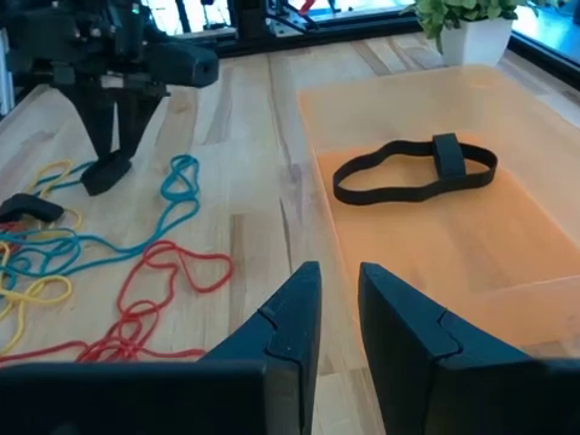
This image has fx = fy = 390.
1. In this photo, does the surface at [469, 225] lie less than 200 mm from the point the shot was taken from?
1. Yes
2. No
2
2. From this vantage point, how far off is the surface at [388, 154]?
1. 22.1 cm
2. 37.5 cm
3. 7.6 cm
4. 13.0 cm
2
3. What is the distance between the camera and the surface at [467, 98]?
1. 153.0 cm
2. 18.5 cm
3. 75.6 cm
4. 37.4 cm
4
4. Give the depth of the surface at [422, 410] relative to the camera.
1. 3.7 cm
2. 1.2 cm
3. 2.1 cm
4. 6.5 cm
4
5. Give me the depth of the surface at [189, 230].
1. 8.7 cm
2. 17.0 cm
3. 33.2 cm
3
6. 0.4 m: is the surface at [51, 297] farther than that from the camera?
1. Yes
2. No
2
